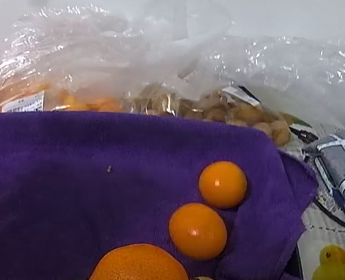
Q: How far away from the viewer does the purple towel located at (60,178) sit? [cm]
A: Around 21.0 cm
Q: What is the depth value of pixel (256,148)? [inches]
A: Around 8.5 in
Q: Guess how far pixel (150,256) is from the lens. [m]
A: Around 0.098 m
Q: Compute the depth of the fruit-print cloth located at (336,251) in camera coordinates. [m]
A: Around 0.177 m
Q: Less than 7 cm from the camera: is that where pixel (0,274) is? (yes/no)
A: No
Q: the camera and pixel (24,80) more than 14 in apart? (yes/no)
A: No
